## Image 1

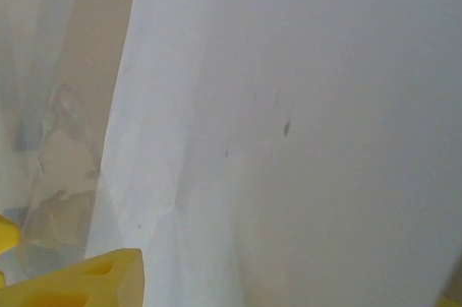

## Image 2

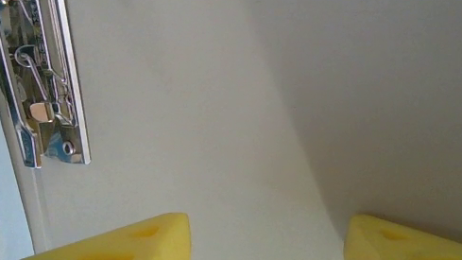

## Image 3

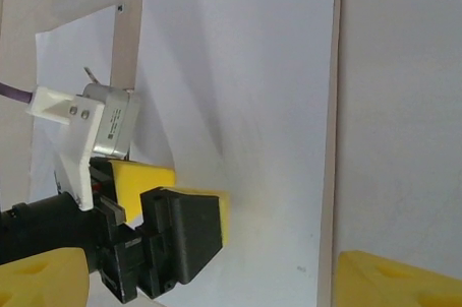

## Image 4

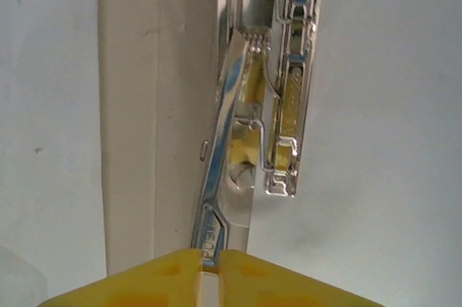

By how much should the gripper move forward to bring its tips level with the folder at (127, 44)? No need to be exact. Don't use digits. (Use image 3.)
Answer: thirty-five centimetres
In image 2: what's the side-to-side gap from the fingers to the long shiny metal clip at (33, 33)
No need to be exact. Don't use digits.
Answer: nine centimetres left
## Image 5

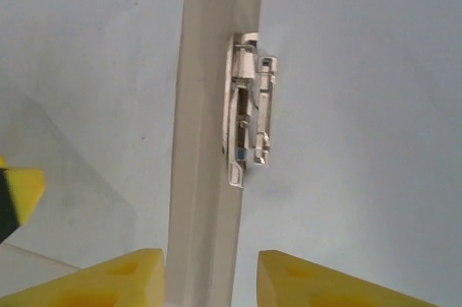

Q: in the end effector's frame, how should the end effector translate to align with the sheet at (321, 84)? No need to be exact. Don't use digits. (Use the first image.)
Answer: four centimetres right, two centimetres up
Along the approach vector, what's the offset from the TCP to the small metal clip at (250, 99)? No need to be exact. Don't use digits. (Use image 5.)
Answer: eighteen centimetres
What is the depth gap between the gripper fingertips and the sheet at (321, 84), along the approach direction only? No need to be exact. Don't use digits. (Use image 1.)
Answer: six centimetres
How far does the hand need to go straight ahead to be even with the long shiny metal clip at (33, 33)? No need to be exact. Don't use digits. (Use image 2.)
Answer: seven centimetres
